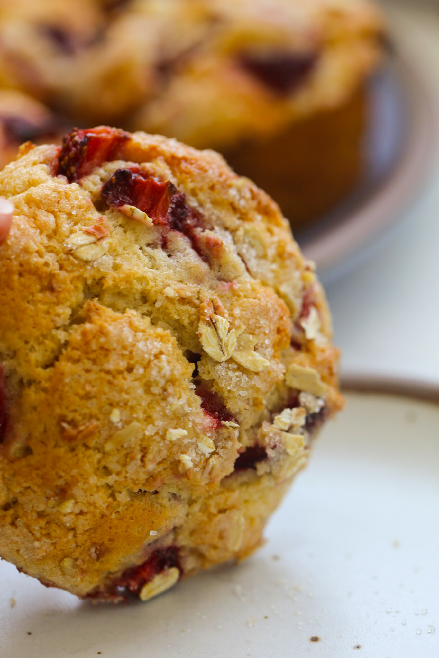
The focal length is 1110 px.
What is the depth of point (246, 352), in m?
0.187
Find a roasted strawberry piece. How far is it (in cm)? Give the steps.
Pixel: (153, 201)
Edge pixels: (110, 177), (203, 229)
Span in the image = √((203 - 110)² + (229 - 177)²) = 107 px
Actual span ≈ 1.8 cm
Distance from the camera = focal length × actual span / span in the image = 1110 × 1.8 / 107 = 18.7 cm
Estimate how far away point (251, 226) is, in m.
0.196
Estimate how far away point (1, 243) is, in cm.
17.8
